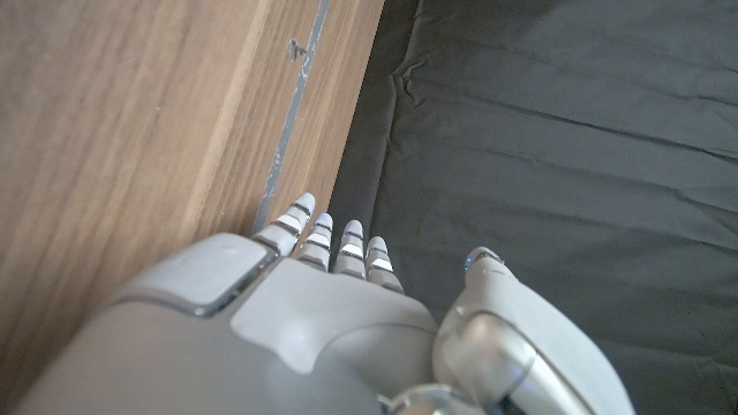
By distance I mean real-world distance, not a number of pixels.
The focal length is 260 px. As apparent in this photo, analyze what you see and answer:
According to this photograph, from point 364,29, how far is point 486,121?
267 millimetres

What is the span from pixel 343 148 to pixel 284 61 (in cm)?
28.3

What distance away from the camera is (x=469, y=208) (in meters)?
0.481

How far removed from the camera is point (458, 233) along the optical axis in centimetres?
47.8

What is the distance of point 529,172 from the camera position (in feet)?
1.590

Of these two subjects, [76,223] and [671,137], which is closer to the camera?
[76,223]

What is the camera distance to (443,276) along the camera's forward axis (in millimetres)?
474

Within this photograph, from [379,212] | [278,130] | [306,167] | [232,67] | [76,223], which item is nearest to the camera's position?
[76,223]

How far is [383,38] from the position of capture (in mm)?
509

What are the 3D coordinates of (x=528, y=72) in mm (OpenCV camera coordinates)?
(301, -260, 498)

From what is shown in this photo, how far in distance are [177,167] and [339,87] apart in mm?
277

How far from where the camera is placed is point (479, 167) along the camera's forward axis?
48.5 centimetres

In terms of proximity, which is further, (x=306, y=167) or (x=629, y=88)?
(x=629, y=88)

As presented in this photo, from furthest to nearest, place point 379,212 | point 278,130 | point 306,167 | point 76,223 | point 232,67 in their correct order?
point 379,212
point 306,167
point 278,130
point 232,67
point 76,223

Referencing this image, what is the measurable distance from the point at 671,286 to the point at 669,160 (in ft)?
0.717

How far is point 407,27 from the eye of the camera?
0.510 m

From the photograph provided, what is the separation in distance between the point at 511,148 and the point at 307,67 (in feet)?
1.344

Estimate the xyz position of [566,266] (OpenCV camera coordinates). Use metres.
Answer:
(0.360, 0.087, 0.478)

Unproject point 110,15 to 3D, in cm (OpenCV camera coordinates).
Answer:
(-8.2, -5.8, 8.0)

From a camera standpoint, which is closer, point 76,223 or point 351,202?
point 76,223

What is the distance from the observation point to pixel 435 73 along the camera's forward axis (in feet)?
1.639

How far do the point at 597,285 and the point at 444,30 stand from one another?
0.537 m

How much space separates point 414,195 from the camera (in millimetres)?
481
